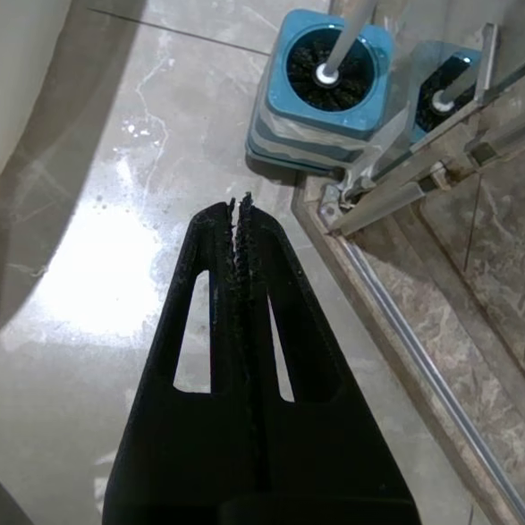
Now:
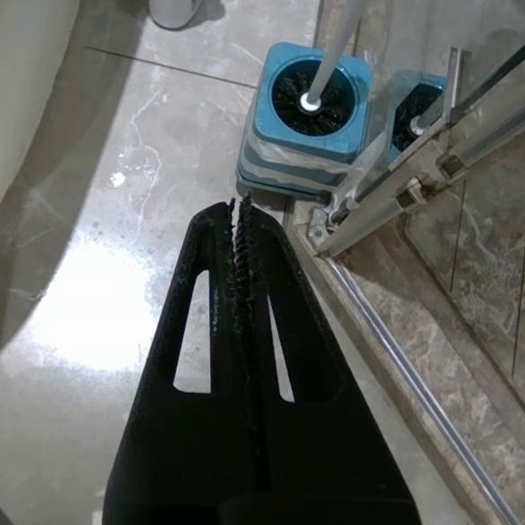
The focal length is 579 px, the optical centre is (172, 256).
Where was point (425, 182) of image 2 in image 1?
[450, 167]
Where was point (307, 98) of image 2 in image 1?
[323, 70]
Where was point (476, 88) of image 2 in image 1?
[513, 71]
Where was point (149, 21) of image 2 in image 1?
out of view
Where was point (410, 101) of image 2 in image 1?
[435, 75]
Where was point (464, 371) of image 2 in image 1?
[476, 354]
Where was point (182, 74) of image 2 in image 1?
[190, 39]
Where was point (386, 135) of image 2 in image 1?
[409, 113]
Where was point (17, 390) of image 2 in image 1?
[19, 367]
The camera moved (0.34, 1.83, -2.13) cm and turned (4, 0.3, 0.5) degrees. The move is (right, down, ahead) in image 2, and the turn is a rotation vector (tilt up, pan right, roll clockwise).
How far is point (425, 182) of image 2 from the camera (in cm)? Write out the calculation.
In image 1: (450, 167)
Lens distortion: small
With the camera's turn undone = (450, 167) rotated by (-4, -0.3, -0.5) degrees = (443, 206)
Parallax in y = 206 - 182 = 24 px
Pixels from centre = 206 - 256 = -50 px
Depth = (focal length * move down - pixels from centre * move ahead) / parallax = (579 * 1.83 - (-50) * (-2.13)) / 24 = (1059.57 - 106.5) / 24 = 953.07 / 24 = 39.7 cm
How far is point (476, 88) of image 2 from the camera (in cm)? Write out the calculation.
In image 1: (513, 71)
Lens distortion: too large to triangulate
Depth ~ 33.0 cm
